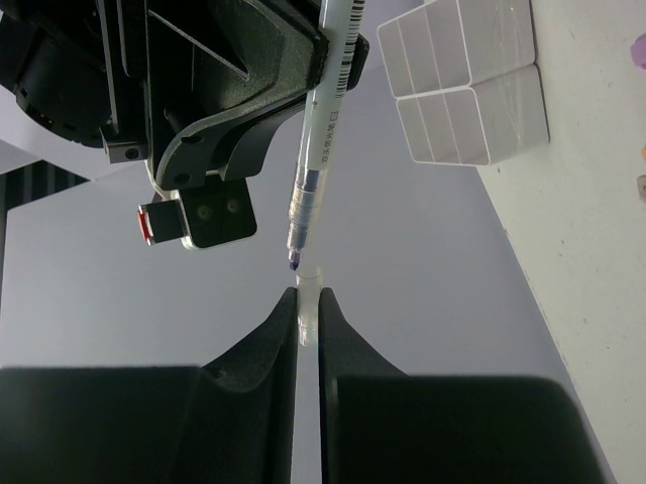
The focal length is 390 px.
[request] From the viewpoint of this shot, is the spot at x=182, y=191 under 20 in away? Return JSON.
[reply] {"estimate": true}
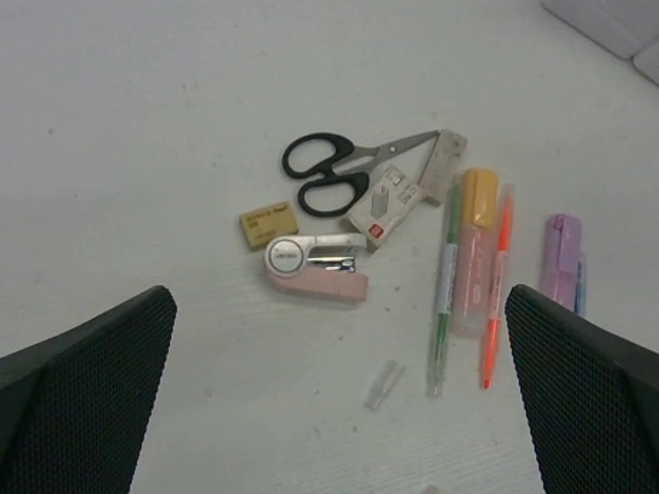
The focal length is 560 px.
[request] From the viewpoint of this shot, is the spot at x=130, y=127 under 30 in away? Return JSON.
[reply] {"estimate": true}
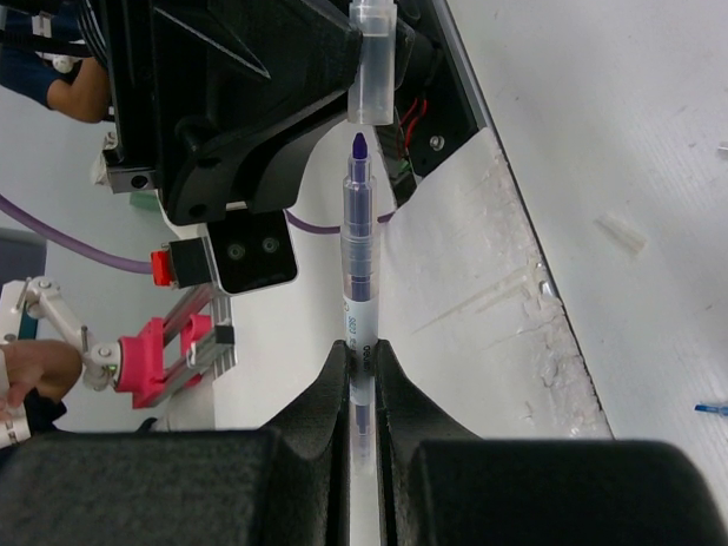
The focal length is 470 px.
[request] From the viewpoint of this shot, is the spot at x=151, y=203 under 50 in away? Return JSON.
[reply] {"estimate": false}
